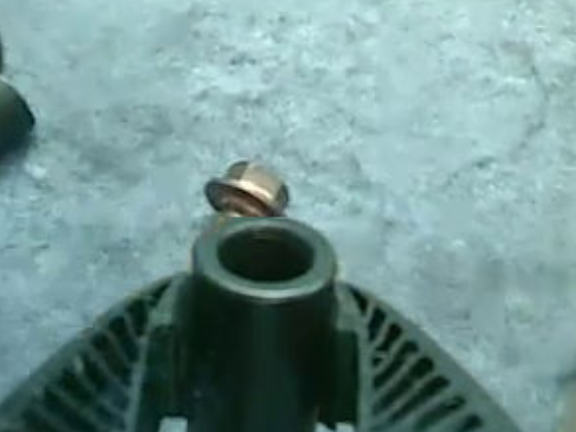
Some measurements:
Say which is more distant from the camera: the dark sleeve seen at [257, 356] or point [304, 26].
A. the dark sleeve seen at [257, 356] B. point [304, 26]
B
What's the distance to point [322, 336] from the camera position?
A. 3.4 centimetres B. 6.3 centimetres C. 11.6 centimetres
C
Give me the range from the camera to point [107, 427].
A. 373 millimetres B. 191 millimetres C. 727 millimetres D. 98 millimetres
D
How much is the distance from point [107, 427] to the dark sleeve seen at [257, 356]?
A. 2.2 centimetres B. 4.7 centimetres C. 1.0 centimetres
A
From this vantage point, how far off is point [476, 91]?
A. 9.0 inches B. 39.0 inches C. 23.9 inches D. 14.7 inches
A
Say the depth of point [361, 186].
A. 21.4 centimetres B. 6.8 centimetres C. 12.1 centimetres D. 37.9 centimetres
A
